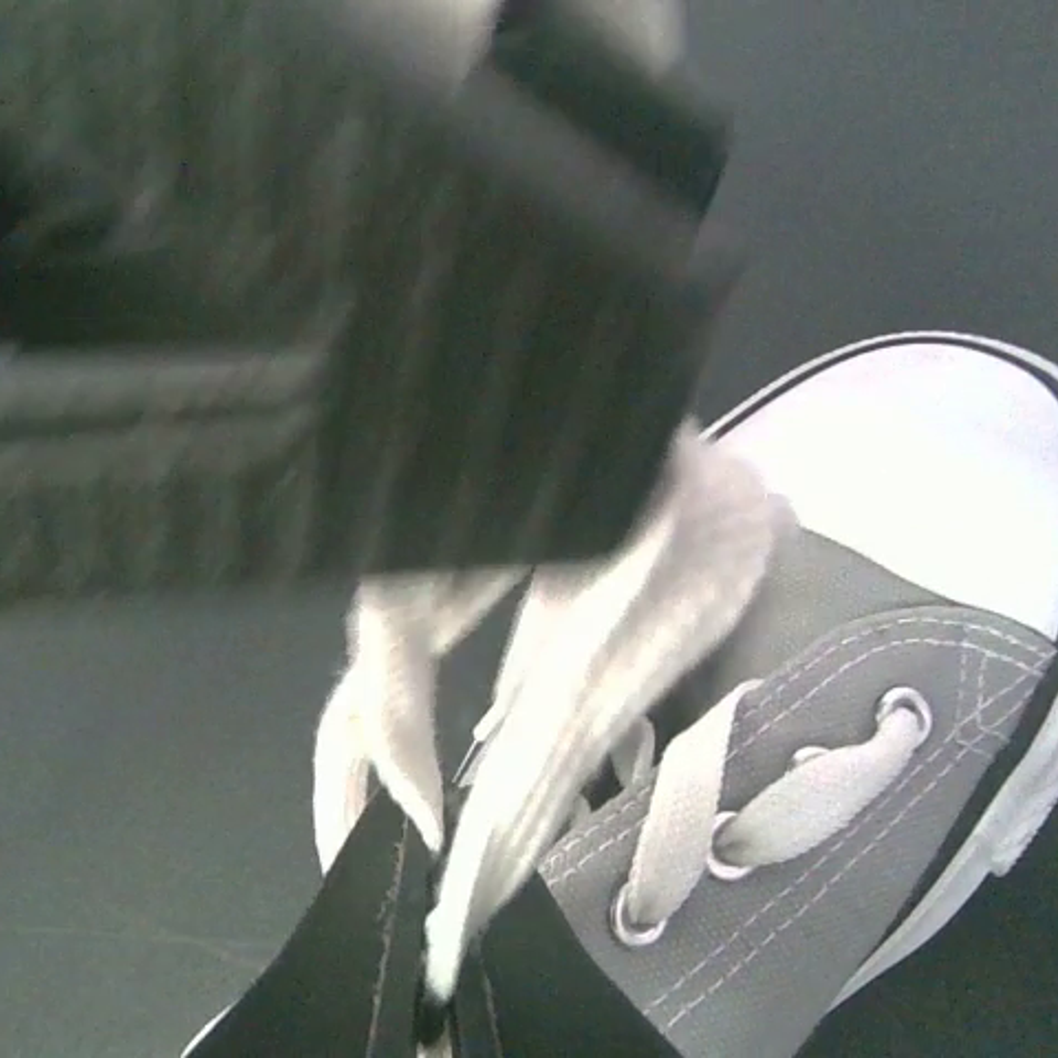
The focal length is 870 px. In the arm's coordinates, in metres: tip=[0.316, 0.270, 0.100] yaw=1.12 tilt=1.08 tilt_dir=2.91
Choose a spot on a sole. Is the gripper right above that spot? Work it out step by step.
Sole: pixel (1017, 814)
Going straight down, the gripper lands at: (432, 832)
Offset right in the image ≈ 0.070 m
Offset up in the image ≈ 0.013 m
Image right, in the arm's axes = (cos(yaw), sin(yaw)) = (cos(1.12), sin(1.12)) = (0.436, 0.900)
Image up, in the arm's axes = (-sin(yaw), cos(yaw)) = (-0.900, 0.436)
Move = offset right × image right + offset up × image up = 0.070 × (0.436, 0.900) + 0.013 × (-0.900, 0.436) = (0.019, 0.069) m
New position = tip + move = (0.316, 0.270) + (0.019, 0.069) = (0.335, 0.339) m
Length of the move = √(0.019² + 0.069²) = 0.072 m
Lined up (within 0.02 m)? 0.072 ≥ 0.02, so no
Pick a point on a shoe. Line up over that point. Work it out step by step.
Shoe: pixel (781, 726)
Going straight down, the gripper lands at: (432, 832)
Offset right in the image ≈ 0.039 m
Offset up in the image ≈ 0.021 m
Image right, in the arm's axes = (cos(yaw), sin(yaw)) = (cos(1.12), sin(1.12)) = (0.436, 0.900)
Image up, in the arm's axes = (-sin(yaw), cos(yaw)) = (-0.900, 0.436)
Move = offset right × image right + offset up × image up = 0.039 × (0.436, 0.900) + 0.021 × (-0.900, 0.436) = (-0.002, 0.044) m
New position = tip + move = (0.316, 0.270) + (-0.002, 0.044) = (0.314, 0.314) m
Length of the move = √((-0.002)² + 0.044²) = 0.044 m
Already lined up (within 0.02 m)? 0.044 ≥ 0.02, so no
